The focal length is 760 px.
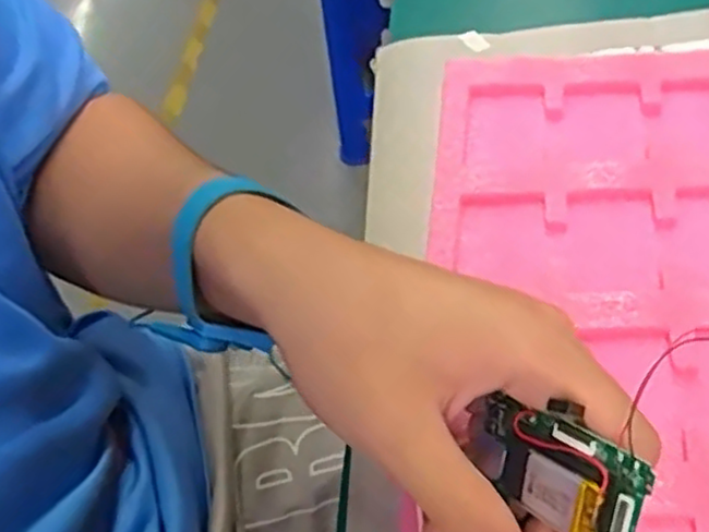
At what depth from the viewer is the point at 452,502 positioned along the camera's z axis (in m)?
0.222

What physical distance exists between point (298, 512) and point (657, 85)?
33.6 centimetres

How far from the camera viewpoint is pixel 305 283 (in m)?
0.255

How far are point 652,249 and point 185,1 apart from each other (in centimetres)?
197.9

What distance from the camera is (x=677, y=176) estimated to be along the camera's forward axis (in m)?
0.365

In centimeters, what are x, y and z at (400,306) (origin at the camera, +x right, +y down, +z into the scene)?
(1.5, 1.3, 23.6)

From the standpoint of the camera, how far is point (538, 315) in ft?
0.740

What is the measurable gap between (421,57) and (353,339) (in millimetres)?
304

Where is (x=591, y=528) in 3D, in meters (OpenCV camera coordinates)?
(0.068, 0.075, 0.203)

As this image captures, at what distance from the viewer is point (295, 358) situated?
0.252 meters

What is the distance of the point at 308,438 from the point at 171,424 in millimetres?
82

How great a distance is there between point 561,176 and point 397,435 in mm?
211

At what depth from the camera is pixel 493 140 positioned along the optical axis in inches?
16.39

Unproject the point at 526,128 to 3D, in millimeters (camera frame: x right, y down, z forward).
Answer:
(97, -76, 421)

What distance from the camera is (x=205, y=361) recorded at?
1.709ft

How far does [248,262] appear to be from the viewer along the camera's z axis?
0.272 meters

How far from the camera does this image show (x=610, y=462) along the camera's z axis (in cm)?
20.5

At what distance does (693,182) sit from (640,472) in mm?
212
